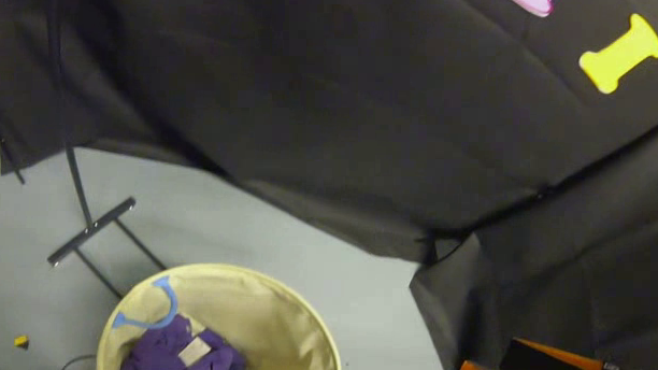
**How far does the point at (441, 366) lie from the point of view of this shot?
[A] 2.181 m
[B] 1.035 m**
B

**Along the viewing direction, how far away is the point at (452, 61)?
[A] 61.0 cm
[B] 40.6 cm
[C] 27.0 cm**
A

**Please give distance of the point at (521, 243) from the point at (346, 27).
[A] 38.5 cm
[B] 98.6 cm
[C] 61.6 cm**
B

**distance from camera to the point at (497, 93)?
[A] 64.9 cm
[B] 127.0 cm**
A

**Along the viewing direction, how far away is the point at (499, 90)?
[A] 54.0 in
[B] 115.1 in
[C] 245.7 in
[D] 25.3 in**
D

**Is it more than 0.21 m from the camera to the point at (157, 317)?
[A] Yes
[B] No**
A

